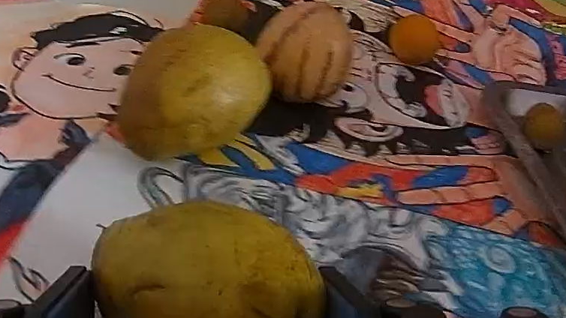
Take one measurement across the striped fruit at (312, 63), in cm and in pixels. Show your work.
True size ≈ 5.0 cm
Edge pixels: (289, 5), (327, 98)
Size in pixels = √((327 − 289)² + (98 − 5)²) = 100 px
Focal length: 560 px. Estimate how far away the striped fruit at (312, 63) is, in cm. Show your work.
Depth = focal length × true size / size in pixels = 560 × 5.0 / 100 = 28.0 cm
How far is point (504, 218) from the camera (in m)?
0.23
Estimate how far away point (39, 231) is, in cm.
19.0
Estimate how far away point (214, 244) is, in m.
0.12
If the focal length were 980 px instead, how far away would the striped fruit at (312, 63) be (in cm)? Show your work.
Depth = focal length × true size / size in pixels = 980 × 5.0 / 100 = 49.0 cm
